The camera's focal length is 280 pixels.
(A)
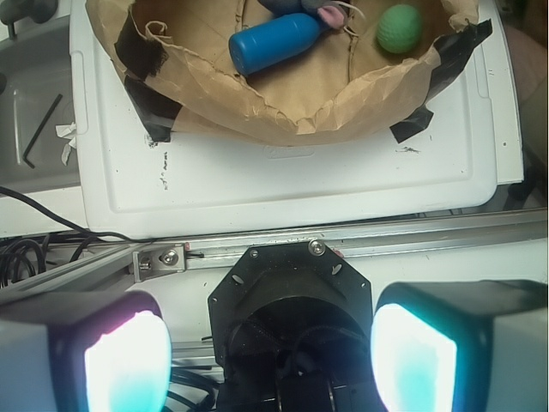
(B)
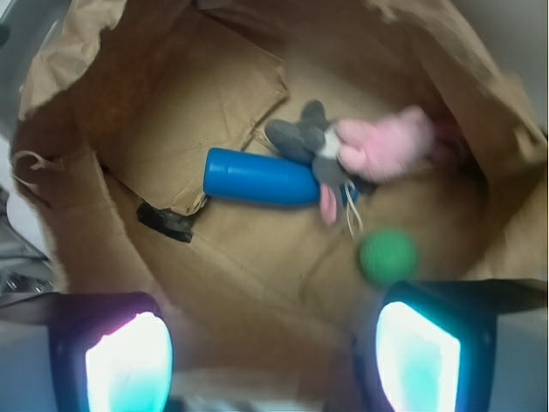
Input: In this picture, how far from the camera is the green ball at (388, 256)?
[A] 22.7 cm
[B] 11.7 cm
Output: A
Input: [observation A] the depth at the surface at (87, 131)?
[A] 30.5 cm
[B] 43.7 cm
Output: A
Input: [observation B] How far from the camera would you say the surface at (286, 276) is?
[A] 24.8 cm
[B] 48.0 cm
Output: A
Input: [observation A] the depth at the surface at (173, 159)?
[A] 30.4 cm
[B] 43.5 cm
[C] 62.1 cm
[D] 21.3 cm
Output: A
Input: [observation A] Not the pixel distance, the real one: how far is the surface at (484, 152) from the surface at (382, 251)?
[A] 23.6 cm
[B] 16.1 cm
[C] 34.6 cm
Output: B
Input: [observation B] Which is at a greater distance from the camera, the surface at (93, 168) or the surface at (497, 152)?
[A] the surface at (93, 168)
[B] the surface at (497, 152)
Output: A
